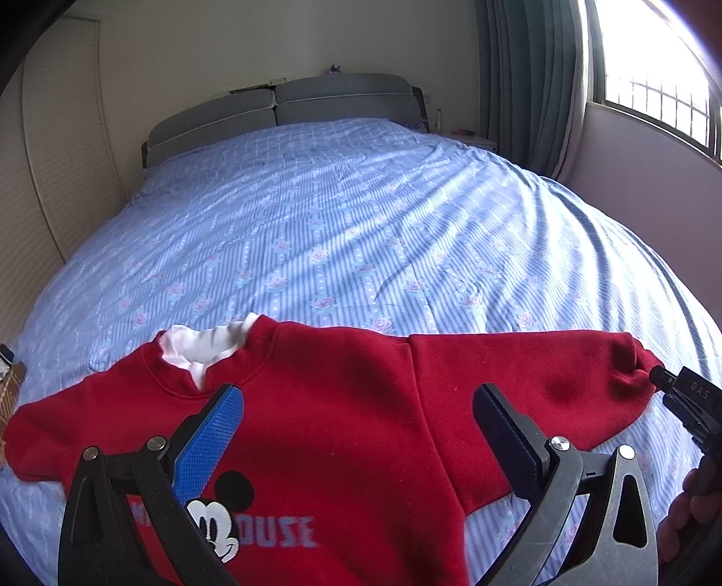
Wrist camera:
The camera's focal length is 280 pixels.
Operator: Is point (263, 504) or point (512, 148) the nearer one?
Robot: Point (263, 504).
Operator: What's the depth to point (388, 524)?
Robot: ~13 cm.
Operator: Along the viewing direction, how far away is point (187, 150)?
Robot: ~119 cm.
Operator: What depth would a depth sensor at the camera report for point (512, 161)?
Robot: ~149 cm.
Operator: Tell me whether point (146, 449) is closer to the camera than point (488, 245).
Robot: Yes.
